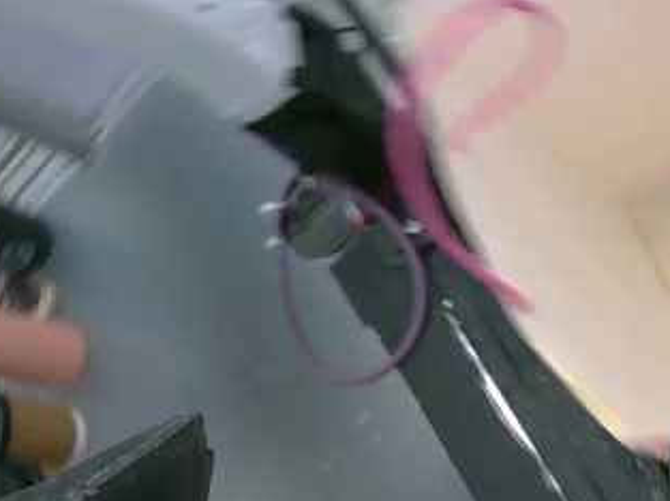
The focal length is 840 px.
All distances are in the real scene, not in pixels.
> Report the point-to-point distance between the spot at pixel (315, 135) and the spot at pixel (377, 238). Round it.
0.10 m
> Report the point-to-point distance between the spot at pixel (630, 427) and the spot at pixel (486, 18). Round it.
0.19 m
> Report the point-to-point distance between the spot at pixel (619, 140) and the spot at pixel (31, 337). Round it.
0.56 m
